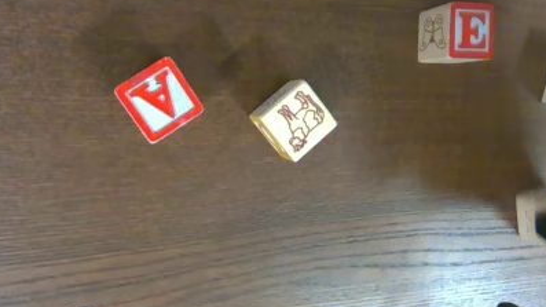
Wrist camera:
Give me the depth of the point at (321, 4). In centimetres, please. Answer in JSON.
=> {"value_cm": 25.6}
how far away is the point at (193, 143) from the camera in this shot
In centimetres, please. Answer in JSON.
=> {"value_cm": 24.6}
Identify the one closer to the camera: the point at (394, 252) or the point at (47, 222). Answer in JSON.
=> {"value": "point at (47, 222)"}
How much distance separates the camera from the point at (268, 219)? In centimetres, please. Answer in JSON.
=> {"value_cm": 26.1}
depth of the point at (427, 132)
In centimetres, please. Answer in JSON.
=> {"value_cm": 28.1}
The point at (541, 14) — depth? In centimetres, please. Answer in JSON.
=> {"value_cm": 29.3}
Say how far the point at (268, 219) is from the point at (47, 222). In centimetres, please. Answer in JSON.
=> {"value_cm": 11.7}
Let me check the distance from the point at (321, 4) to the point at (193, 143). In centimetres, please. Answer in JSON.
=> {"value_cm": 10.6}
